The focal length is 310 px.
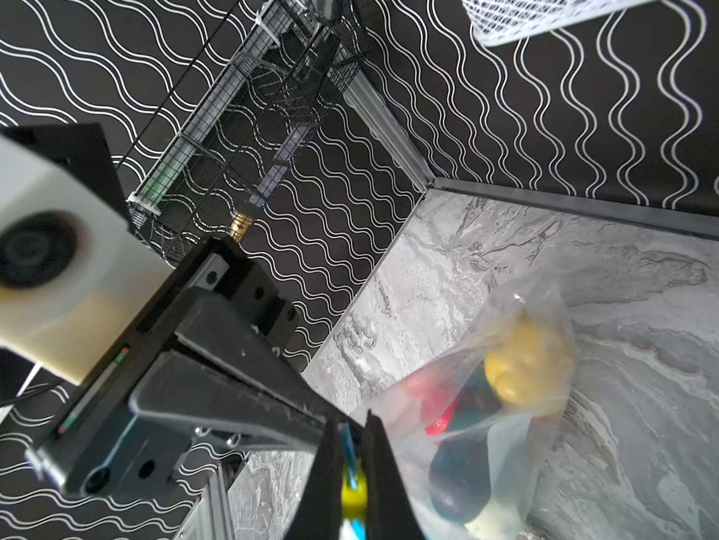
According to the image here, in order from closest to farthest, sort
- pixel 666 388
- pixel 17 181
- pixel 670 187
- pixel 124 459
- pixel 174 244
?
1. pixel 17 181
2. pixel 124 459
3. pixel 666 388
4. pixel 670 187
5. pixel 174 244

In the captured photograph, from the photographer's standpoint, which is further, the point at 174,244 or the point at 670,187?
the point at 174,244

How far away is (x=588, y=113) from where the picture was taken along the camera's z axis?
34.1 centimetres

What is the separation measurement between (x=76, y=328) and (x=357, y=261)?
582mm

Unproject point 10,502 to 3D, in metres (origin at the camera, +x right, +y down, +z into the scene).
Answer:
(-0.539, 0.336, 0.470)

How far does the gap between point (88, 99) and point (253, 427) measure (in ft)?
1.598

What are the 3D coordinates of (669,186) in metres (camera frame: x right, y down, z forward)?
(0.346, -0.088, 0.347)

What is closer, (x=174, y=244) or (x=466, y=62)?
(x=466, y=62)

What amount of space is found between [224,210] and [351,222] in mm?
248

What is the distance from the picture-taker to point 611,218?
0.393m

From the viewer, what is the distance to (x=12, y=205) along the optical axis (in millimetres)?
59

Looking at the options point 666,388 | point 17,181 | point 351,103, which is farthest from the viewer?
point 351,103

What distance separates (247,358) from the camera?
11.0cm

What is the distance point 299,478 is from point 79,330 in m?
0.498

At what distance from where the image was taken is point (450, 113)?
0.483 metres

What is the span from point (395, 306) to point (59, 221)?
0.501 m

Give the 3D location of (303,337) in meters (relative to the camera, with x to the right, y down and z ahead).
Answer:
(-0.123, 0.136, 0.663)

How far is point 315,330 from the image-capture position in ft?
2.216

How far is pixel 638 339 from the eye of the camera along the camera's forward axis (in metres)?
0.315

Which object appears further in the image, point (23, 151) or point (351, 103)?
point (351, 103)

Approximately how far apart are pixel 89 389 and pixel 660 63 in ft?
1.448

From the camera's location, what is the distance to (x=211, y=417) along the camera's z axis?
0.331ft

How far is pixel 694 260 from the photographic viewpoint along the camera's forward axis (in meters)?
0.315
